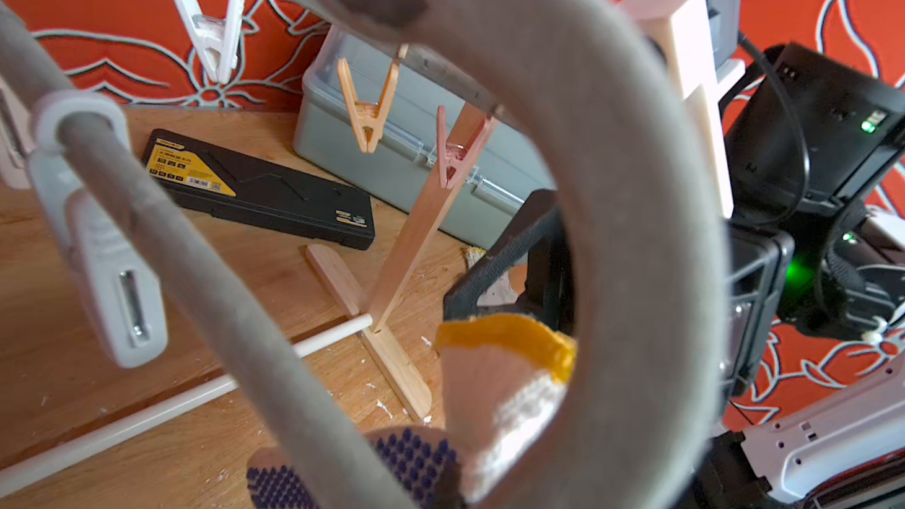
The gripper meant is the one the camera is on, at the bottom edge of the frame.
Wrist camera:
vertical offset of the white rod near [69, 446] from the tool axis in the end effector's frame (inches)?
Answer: Down: 5.2 inches.
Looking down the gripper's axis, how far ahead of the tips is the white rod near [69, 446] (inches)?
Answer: 4.6 inches.
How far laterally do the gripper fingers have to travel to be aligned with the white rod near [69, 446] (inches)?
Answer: Left: 10.0 inches.
